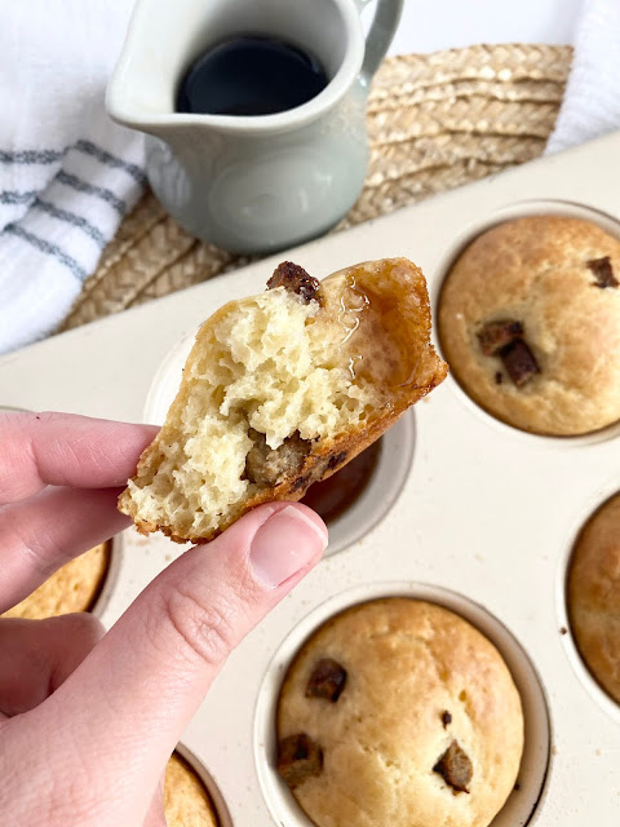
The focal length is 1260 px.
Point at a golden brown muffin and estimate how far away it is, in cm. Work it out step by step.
Pixel: (284, 393)
Endpoints: (134, 520), (424, 279)
Apparent size = √((424 − 134)² + (520 − 279)²) = 377 px
Actual size ≈ 6.5 cm
Depth = focal length × actual size ÷ apparent size = 1260 × 6.5 ÷ 377 = 21.7 cm
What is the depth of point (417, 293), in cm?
21.3
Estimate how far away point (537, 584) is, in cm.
28.3
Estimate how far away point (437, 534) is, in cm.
28.5
